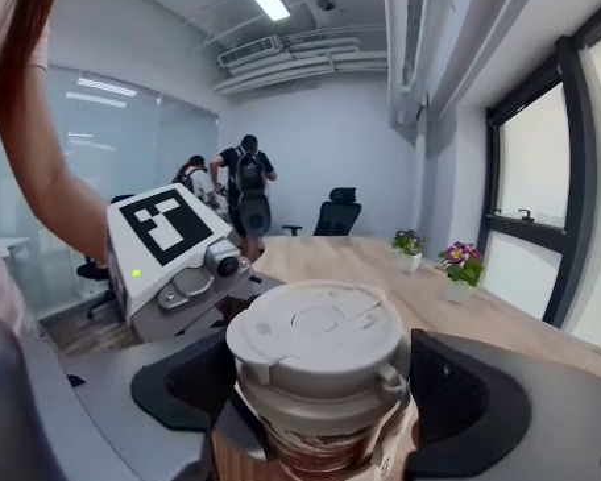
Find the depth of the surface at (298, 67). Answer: approximately 2.179m
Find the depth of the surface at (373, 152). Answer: approximately 2.388m
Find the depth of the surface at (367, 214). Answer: approximately 2.582m
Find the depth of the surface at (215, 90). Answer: approximately 2.689m
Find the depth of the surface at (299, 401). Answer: approximately 0.064m
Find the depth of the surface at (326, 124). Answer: approximately 2.551m
